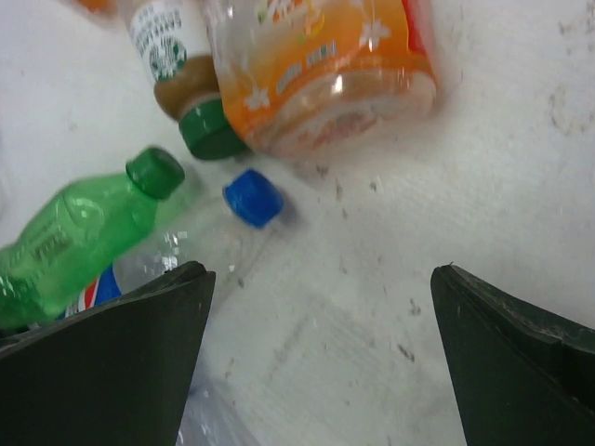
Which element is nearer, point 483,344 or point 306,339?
point 483,344

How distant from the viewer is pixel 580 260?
0.180 metres

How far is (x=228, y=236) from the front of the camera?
0.267 metres

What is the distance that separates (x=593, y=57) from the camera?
0.182 meters

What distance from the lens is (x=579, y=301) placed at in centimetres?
17.9

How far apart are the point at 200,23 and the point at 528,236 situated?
21.4 cm

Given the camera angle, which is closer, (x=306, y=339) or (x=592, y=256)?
(x=592, y=256)

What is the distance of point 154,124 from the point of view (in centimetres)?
30.1

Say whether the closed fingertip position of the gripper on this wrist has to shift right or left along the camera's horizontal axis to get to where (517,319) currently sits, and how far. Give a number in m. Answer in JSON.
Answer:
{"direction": "right", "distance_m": 0.041}

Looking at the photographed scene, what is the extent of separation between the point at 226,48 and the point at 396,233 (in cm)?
12.9

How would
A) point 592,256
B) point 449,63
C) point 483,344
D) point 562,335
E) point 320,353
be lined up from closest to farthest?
point 562,335 → point 483,344 → point 592,256 → point 449,63 → point 320,353

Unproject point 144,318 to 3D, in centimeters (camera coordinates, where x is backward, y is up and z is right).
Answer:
(-9.9, -2.3, -3.6)

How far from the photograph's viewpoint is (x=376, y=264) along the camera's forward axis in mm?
223

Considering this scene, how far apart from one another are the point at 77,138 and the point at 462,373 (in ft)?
1.092

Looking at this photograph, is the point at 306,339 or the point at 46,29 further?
the point at 46,29

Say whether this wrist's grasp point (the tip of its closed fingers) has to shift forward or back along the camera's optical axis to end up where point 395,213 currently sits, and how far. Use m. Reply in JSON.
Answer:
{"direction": "forward", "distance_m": 0.071}

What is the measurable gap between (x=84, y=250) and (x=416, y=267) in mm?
197

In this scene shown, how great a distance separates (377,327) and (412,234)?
0.179ft

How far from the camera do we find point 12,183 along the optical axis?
367 millimetres

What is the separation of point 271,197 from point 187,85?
0.257ft

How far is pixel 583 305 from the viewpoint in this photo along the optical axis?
7.01 inches

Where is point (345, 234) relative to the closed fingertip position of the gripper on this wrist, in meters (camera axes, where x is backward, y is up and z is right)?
(-0.083, 0.011, 0.019)

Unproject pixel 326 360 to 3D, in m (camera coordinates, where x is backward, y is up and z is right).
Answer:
(-0.232, -0.079, 0.017)

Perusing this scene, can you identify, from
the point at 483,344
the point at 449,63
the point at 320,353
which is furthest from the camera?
the point at 320,353

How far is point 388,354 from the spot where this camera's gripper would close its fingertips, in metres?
0.095

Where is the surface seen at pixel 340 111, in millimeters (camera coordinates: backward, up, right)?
(-183, 51, 20)

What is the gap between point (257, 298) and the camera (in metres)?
0.254
